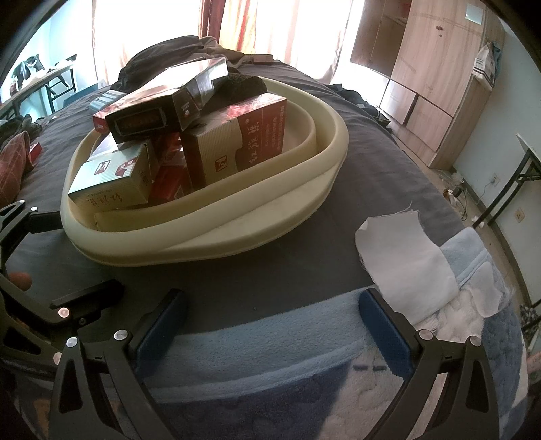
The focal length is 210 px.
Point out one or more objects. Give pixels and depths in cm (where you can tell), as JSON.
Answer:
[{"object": "blue-and-white blanket", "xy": [304, 372], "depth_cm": 9.8}, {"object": "red-and-tan box", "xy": [243, 135]}, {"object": "dark box", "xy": [162, 105], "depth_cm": 8.8}, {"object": "white cloth", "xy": [405, 257], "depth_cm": 14.1}, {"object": "wardrobe", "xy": [432, 78]}, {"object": "striped box", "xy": [112, 179], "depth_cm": 9.1}]

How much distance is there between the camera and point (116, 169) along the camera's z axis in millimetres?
96

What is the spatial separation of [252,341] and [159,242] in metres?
0.073

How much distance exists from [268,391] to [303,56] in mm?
2148

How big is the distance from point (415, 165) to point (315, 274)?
0.209 meters

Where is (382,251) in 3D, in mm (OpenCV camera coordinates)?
(84, 14, 144)

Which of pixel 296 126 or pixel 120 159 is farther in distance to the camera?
pixel 296 126

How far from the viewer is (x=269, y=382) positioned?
0.309 feet

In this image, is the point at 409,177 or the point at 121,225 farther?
the point at 409,177

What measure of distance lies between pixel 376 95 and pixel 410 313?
2135mm

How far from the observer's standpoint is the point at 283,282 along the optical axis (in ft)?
0.424

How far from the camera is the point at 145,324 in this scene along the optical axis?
0.076m

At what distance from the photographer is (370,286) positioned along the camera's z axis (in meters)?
0.130

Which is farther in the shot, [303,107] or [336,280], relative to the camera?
[303,107]

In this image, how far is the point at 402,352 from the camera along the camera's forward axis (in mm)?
64

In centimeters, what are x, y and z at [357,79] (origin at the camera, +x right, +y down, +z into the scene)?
(88.7, -158.4, 161.2)

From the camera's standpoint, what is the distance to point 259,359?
0.333ft

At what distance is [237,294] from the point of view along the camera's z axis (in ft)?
0.403
